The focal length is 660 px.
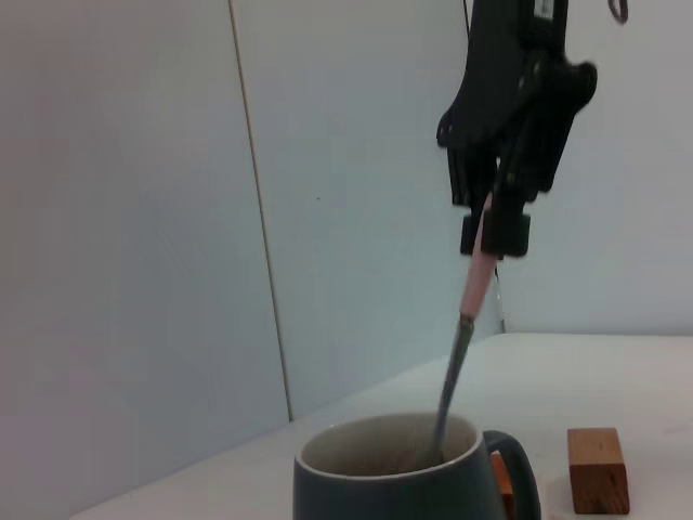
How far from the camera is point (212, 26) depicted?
22.09 inches

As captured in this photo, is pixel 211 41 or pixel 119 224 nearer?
pixel 119 224

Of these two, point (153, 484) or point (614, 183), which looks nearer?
point (153, 484)

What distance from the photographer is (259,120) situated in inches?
23.46

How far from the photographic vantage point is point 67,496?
0.465 metres

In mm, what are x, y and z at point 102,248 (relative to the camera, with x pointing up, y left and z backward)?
(10, 173, -486)

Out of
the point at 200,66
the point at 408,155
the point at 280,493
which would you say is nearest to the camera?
the point at 280,493

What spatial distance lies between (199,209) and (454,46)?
0.444 m

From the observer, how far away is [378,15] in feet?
2.369

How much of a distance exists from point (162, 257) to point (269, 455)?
0.182 m

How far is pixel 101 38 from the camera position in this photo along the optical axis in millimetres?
489

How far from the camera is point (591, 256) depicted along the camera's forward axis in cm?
80.1

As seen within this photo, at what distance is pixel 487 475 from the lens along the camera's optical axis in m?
0.249

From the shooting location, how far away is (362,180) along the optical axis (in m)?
0.697

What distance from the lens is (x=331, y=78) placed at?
666 mm

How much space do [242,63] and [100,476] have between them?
0.356 meters

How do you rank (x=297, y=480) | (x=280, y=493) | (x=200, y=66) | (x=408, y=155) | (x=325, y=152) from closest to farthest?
(x=297, y=480), (x=280, y=493), (x=200, y=66), (x=325, y=152), (x=408, y=155)

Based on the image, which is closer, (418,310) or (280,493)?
(280,493)

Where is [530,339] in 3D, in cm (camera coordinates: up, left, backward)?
(-9.6, -23.9, -83.0)

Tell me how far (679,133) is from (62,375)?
65.1 centimetres

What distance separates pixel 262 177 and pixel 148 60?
13.8 centimetres

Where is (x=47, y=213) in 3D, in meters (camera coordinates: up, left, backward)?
(0.034, 0.201, -0.458)

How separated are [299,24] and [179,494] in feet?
1.418
